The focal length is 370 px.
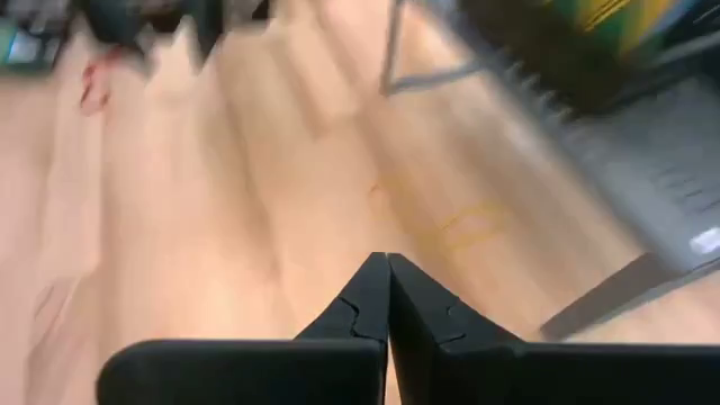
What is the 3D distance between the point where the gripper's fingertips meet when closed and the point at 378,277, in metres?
0.02

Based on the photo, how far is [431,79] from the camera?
447 mm

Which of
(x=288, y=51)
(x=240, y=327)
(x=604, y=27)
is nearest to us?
(x=604, y=27)

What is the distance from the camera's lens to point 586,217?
0.34 meters

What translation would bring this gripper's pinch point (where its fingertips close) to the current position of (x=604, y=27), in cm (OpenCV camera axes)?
(11.0, -10.5, 6.6)

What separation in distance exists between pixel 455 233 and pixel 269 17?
0.26 meters

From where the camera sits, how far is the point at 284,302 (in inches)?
11.25

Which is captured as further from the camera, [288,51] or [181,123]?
[288,51]

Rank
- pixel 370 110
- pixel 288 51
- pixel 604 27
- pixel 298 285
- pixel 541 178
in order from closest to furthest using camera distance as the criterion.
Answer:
pixel 604 27 → pixel 298 285 → pixel 541 178 → pixel 370 110 → pixel 288 51

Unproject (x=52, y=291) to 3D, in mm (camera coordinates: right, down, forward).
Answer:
(-240, 69, 285)

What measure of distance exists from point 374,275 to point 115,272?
0.956 feet

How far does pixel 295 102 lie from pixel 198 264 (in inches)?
8.30

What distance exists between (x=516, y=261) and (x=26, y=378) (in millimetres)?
377

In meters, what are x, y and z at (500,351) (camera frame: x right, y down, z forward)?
(0.016, 0.016, 0.039)

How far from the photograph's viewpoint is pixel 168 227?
0.32 metres

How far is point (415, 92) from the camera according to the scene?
0.43 metres

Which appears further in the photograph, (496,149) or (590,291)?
(496,149)

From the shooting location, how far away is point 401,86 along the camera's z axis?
1.433ft

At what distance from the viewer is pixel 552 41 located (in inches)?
7.73

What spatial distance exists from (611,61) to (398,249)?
198mm

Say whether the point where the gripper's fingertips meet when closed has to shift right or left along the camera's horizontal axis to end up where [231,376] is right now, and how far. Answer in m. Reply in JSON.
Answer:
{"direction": "left", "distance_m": 0.023}

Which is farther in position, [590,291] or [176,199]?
[176,199]

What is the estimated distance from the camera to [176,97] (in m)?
0.41

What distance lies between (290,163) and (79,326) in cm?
21.6

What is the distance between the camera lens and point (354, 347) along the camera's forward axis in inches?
1.46

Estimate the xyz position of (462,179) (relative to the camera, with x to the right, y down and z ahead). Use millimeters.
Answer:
(105, -25, 361)

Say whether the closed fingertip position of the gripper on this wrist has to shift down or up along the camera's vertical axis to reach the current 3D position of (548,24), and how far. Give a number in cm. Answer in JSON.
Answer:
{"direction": "up", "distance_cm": 11.7}
